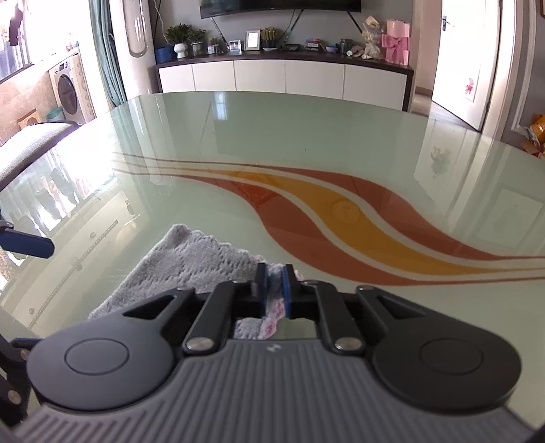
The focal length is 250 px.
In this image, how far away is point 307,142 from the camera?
1.096ft

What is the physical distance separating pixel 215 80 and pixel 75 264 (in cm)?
180.3

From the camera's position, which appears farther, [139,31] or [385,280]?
[139,31]

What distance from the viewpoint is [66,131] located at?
723 mm

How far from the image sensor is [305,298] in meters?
0.090

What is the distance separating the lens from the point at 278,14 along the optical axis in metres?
1.451

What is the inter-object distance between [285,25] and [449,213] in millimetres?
1875

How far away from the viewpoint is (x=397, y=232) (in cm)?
20.6

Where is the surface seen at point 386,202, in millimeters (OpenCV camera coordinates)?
(113, -7, 237)

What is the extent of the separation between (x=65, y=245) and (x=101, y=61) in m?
2.356

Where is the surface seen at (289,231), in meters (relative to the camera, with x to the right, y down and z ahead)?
(0.013, 0.019, 0.214)

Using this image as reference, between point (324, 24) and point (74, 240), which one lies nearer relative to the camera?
point (74, 240)

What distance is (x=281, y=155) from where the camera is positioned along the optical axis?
312 millimetres

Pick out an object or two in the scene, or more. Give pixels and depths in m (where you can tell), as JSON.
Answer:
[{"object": "long white sideboard", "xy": [282, 79], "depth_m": 1.501}, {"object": "washing machine", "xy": [69, 90]}]

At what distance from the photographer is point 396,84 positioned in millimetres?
1243

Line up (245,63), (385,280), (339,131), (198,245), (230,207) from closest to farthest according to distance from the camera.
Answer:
(385,280) → (198,245) → (230,207) → (339,131) → (245,63)

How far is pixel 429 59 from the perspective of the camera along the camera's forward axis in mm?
1934

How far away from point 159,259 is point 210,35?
2.181 m
